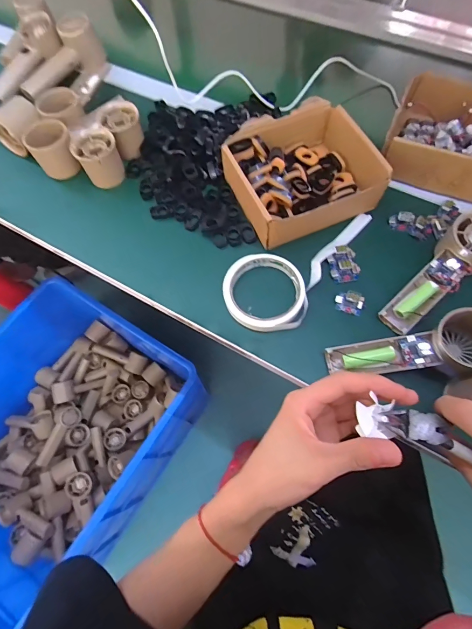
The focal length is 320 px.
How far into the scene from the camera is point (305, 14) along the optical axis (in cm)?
90.5

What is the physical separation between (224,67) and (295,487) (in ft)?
4.528

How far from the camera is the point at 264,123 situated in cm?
40.7

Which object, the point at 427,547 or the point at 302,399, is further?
the point at 427,547

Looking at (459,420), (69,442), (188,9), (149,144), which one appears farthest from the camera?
(188,9)

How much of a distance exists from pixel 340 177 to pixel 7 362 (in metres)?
0.913

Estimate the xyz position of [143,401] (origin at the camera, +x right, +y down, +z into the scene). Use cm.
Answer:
(-28.2, 26.4, 97.2)

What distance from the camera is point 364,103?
1.817 ft

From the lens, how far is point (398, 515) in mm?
426

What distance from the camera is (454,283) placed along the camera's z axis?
1.122 feet

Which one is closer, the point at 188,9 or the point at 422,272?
the point at 422,272

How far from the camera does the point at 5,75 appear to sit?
514 millimetres

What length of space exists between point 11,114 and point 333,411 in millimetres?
557

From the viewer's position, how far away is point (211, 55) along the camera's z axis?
114.0 centimetres

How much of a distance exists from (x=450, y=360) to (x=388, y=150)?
273mm

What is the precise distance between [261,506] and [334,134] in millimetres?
453

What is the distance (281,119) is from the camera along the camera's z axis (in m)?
0.411

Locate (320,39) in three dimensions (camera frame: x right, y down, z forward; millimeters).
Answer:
(265, -858, 997)

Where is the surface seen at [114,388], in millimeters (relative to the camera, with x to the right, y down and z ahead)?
(-371, 226, 976)

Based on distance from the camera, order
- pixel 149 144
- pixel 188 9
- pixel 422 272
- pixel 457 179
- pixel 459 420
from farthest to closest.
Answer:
pixel 188 9 → pixel 149 144 → pixel 457 179 → pixel 422 272 → pixel 459 420

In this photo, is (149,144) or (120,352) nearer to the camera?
(149,144)

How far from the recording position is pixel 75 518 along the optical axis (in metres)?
0.768

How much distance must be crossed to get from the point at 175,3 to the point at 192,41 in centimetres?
10.8
